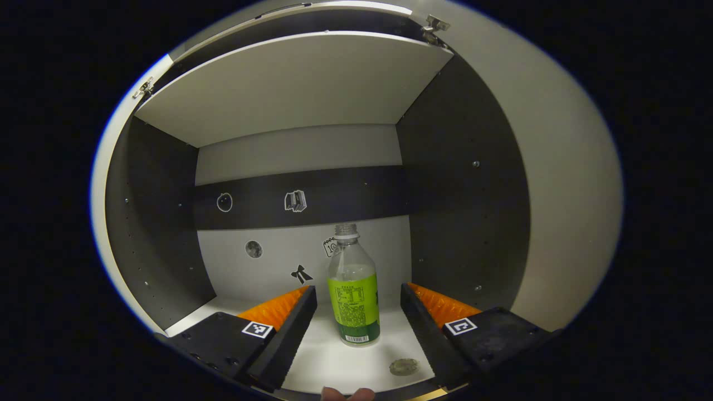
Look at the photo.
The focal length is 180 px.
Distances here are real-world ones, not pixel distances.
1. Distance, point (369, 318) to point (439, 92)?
37cm.
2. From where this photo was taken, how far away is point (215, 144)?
33cm.
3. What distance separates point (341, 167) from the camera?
36cm.
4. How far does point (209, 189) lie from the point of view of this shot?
32cm.
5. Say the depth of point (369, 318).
19cm.
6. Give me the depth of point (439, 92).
18cm.
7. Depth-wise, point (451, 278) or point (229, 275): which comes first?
Point (451, 278).
